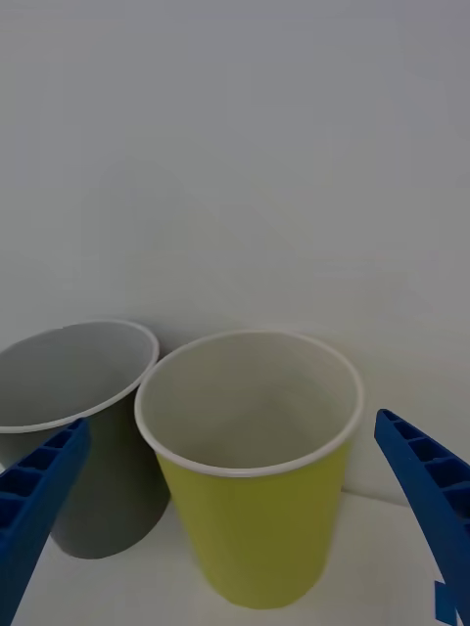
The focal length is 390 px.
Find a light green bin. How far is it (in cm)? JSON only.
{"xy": [260, 533], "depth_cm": 31.4}
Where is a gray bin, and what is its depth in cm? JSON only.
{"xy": [103, 493], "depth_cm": 39.8}
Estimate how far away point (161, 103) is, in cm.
38.6
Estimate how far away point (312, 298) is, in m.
0.410
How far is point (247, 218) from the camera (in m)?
0.400
